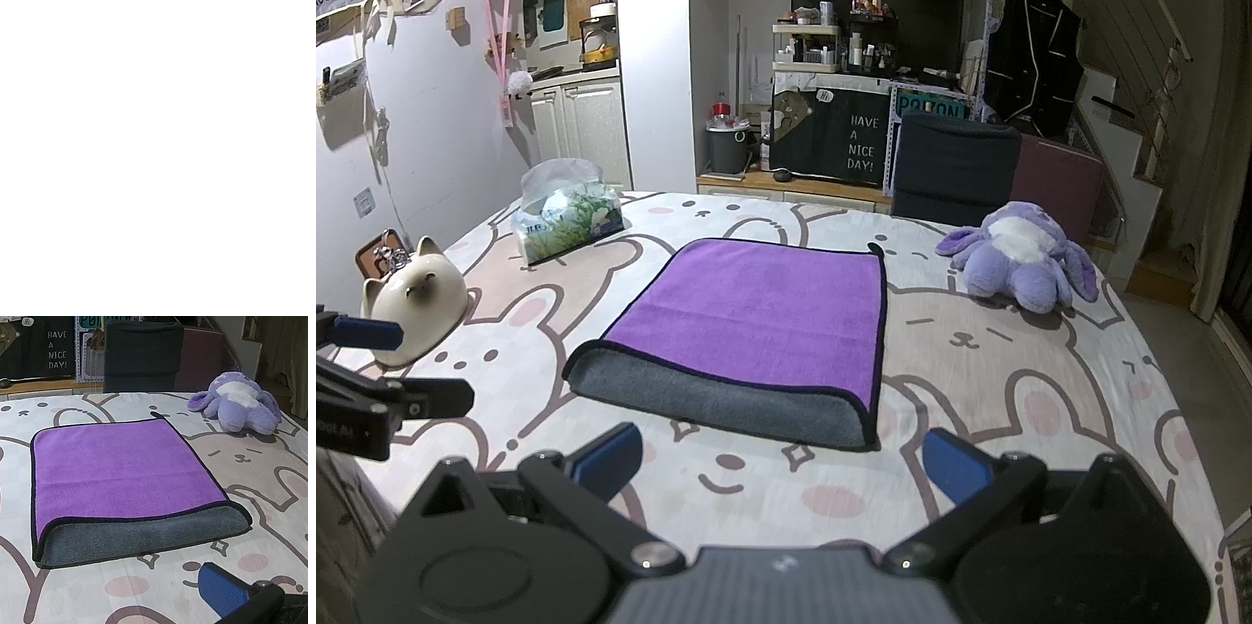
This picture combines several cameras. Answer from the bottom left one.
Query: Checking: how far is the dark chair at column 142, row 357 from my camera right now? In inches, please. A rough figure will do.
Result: 53 in.
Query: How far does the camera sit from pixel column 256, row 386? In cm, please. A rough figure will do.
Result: 74 cm, roughly.
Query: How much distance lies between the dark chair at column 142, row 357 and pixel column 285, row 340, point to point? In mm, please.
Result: About 2354 mm apart.
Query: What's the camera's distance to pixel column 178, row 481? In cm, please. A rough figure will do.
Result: That's 49 cm.
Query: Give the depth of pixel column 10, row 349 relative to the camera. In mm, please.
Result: Around 1921 mm.
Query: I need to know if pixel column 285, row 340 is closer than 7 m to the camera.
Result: Yes.
